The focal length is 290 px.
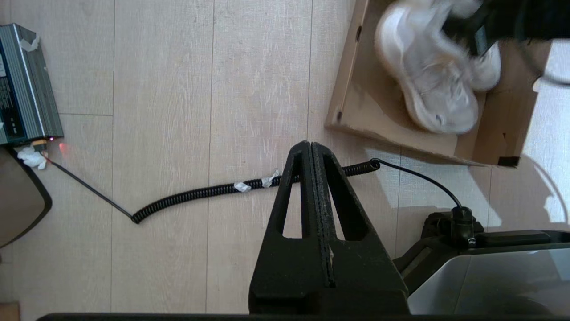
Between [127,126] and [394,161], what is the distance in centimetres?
57.0

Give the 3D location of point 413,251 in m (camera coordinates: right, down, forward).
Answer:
(0.195, 0.129, 0.428)

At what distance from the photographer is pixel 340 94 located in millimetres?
565

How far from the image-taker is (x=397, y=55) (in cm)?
48.6

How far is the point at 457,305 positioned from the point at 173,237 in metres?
0.52

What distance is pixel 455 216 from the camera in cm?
41.1

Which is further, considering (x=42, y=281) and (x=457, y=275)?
(x=42, y=281)

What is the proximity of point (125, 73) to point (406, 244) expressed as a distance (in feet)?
2.29

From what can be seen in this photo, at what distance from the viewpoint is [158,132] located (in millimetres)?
606

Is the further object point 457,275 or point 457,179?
point 457,179

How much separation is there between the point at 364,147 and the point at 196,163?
359 mm

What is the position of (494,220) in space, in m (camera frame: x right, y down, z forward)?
(0.466, 0.123, 0.625)

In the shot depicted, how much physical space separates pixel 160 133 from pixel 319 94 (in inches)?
13.52

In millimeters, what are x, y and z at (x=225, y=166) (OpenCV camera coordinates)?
(-122, 4, 613)

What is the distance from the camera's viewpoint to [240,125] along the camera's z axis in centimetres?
61.2

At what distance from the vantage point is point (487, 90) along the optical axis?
59.0 cm

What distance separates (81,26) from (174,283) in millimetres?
569

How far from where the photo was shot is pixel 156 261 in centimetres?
61.5

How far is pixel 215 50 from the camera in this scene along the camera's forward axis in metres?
0.60

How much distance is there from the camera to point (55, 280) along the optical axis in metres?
0.61

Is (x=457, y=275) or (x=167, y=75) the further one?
(x=167, y=75)
